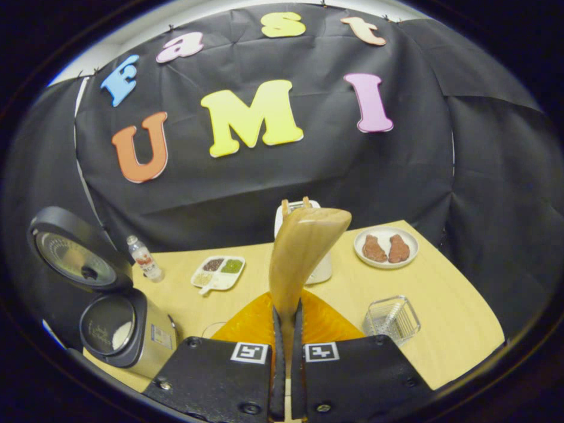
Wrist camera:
sensor-to-point (398, 323) distance (centimeters): 26.8
point (412, 254) to point (187, 329) straight line (centimeters): 62.8
range to point (263, 153) (centimeters): 66.9
farther item, point (355, 194) vs point (412, 254): point (355, 194)
point (355, 194) ↔ point (200, 248) distance (centimeters): 69.8
line length point (398, 323) to point (123, 186) (centimeters): 105.3
